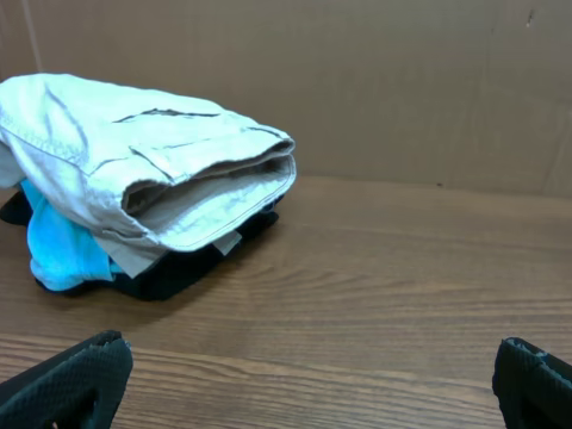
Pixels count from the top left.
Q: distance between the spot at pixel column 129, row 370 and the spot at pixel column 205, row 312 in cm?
roughly 25.2cm
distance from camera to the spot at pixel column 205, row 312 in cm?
roughly 34.8cm
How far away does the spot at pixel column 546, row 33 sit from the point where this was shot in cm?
roughly 48.9cm
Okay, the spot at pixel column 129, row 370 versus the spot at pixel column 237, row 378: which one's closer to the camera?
the spot at pixel column 129, row 370
